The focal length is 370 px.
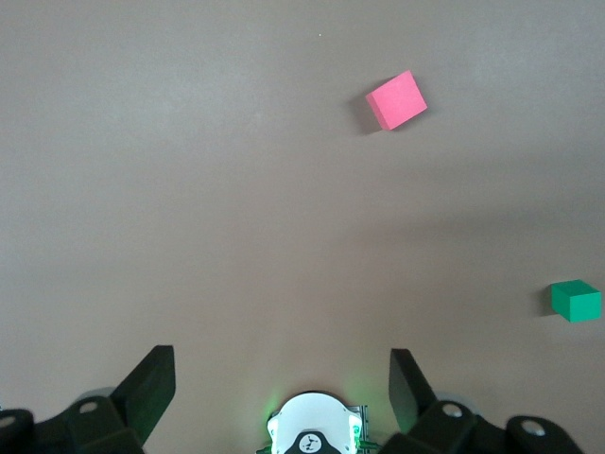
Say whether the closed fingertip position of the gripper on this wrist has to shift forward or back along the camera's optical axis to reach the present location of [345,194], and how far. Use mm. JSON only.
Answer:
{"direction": "forward", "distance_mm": 449}

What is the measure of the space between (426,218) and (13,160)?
2.318ft

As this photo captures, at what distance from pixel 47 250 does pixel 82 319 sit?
14.5 cm

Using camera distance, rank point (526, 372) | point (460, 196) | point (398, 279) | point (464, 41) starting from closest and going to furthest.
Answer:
point (464, 41), point (460, 196), point (398, 279), point (526, 372)

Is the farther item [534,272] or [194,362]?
[194,362]

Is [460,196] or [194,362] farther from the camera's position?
[194,362]

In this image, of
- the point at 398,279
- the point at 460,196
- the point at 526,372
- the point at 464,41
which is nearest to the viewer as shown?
the point at 464,41

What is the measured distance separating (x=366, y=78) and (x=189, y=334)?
1.814 feet

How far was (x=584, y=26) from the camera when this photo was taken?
531 mm

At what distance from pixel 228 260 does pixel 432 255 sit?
1.180 ft

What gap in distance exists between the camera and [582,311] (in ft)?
1.989

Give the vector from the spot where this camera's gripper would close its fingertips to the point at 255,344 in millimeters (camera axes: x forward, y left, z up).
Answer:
(536, 85, -155)

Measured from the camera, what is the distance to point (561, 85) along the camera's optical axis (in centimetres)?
55.4

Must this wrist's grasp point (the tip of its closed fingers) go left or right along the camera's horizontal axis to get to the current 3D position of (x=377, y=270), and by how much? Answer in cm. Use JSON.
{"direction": "right", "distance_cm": 13.8}

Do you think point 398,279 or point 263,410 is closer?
point 398,279

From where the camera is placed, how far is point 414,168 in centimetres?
59.8

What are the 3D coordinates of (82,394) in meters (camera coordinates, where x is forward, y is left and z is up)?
(0.739, 0.454, -0.334)

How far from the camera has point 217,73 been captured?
56.6 centimetres

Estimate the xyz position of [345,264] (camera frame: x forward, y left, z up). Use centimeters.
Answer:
(64.9, -7.1, -5.9)

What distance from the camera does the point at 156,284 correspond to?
672 mm

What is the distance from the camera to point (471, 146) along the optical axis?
584 millimetres

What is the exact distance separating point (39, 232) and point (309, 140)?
0.509m

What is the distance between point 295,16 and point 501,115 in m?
0.352

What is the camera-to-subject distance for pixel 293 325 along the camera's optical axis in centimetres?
68.7

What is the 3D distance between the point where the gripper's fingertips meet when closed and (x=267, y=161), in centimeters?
47.5

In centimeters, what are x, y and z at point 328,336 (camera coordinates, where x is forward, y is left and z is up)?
(69.0, -4.3, -19.8)

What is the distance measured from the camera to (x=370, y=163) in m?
0.598
